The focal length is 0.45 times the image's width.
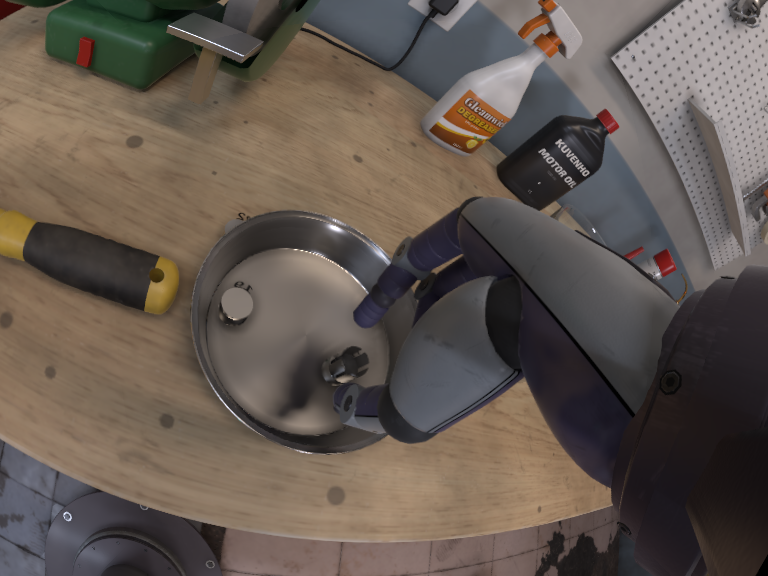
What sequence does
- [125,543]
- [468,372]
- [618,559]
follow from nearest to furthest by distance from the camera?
1. [468,372]
2. [125,543]
3. [618,559]

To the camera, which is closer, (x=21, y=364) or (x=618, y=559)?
(x=21, y=364)

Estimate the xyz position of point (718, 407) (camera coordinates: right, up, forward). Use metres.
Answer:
(0.043, -0.015, 0.027)

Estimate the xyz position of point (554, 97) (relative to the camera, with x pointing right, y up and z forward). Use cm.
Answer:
(32.0, 35.8, 51.9)

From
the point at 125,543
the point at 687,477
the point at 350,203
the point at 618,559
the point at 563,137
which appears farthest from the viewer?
the point at 618,559

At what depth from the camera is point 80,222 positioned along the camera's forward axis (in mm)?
157

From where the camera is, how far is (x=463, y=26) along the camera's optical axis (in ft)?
1.445

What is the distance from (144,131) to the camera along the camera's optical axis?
8.24 inches

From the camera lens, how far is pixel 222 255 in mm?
179

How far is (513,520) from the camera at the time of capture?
25.1 centimetres

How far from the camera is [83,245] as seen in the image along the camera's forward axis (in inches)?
5.27

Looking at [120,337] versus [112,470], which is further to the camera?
[120,337]

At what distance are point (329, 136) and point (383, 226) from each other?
0.118 m

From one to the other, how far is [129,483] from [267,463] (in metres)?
0.082

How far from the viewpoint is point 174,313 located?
0.586 ft

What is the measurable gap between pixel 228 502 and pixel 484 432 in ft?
0.717

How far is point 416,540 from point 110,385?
0.728 ft

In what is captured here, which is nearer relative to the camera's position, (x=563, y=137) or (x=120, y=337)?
(x=120, y=337)

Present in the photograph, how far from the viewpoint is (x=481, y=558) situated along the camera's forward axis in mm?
1165

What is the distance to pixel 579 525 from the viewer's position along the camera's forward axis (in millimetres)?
1622

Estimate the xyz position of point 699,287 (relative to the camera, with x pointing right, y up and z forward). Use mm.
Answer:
(1190, 2, 904)

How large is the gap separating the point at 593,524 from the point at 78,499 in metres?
2.829

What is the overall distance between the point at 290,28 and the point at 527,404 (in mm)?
443
